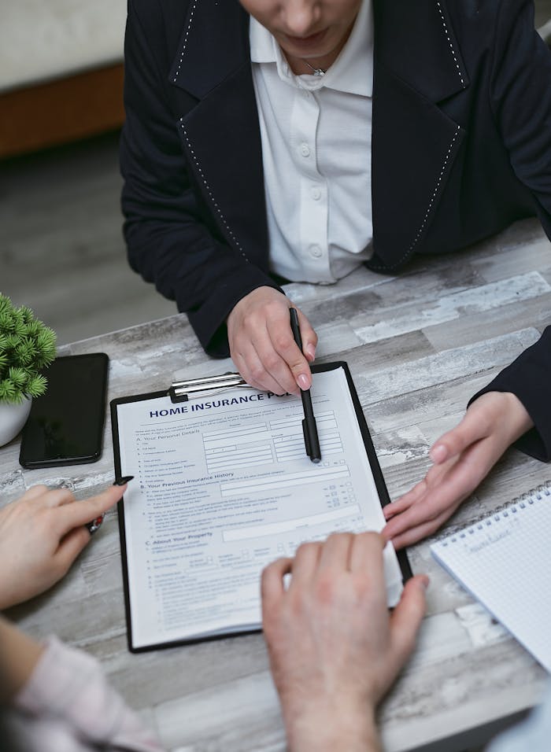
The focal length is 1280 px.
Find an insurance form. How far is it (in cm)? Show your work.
Position in the image: (233, 502)
Edges: (127, 589), (351, 405)
Size in pixels = √((351 - 127)² + (589 - 405)²) = 290 px
True size ≈ 24.8 cm
Depth = focal length × true size / size in pixels = 1280 × 24.8 / 290 = 109.5 cm
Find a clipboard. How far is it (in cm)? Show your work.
Position in the image: (264, 538)
Edges: (124, 599), (346, 363)
Size in pixels = √((346 - 124)² + (599 - 363)²) = 324 px
True size ≈ 27.8 cm
Depth = focal length × true size / size in pixels = 1280 × 27.8 / 324 = 109.8 cm
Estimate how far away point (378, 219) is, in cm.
130.8
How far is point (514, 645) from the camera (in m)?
0.983
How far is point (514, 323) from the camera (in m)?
1.232
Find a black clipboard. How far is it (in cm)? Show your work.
Position in the image: (214, 386)
Edges: (122, 558), (353, 384)
Size in pixels = √((353 - 122)² + (558 - 384)²) = 289 px
True size ≈ 27.0 cm
Depth = focal length × true size / size in pixels = 1280 × 27.0 / 289 = 119.6 cm
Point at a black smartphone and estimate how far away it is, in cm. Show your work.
Position in the image: (68, 414)
Edges: (45, 466), (94, 352)
Size in pixels = √((94 - 45)² + (466 - 352)²) = 124 px
True size ≈ 11.6 cm
Depth = focal length × true size / size in pixels = 1280 × 11.6 / 124 = 119.7 cm
